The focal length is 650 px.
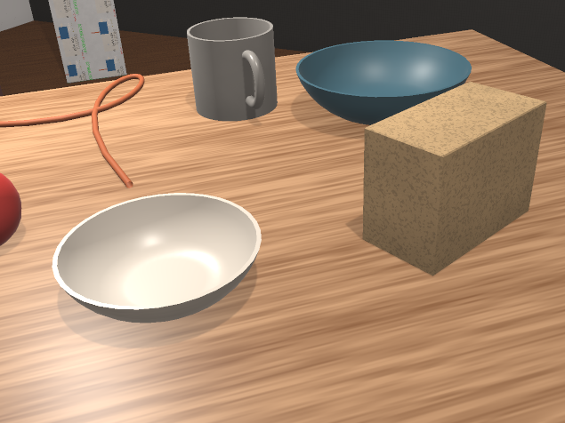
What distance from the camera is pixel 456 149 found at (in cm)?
39.7

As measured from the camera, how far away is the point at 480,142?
41.3 centimetres

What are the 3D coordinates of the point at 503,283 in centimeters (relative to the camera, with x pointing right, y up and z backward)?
(14.5, -4.8, -42.5)

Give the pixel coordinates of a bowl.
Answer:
(157, 256)

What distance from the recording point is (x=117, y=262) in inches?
17.90

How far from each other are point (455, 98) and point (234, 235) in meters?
0.19

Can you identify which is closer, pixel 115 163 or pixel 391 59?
pixel 115 163

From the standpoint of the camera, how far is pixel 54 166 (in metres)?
0.61

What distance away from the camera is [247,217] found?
445 millimetres

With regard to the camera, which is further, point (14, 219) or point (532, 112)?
point (14, 219)

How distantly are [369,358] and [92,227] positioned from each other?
0.700 ft

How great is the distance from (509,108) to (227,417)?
0.28 metres

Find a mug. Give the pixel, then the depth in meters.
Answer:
[233,68], 0.653 meters

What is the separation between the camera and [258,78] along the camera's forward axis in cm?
62.8

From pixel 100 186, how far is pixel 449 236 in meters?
0.31

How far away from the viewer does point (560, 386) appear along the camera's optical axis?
348 mm

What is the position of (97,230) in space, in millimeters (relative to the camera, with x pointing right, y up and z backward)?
(-130, -13, -456)

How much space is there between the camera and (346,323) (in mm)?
400

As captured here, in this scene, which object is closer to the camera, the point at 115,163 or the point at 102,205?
the point at 102,205
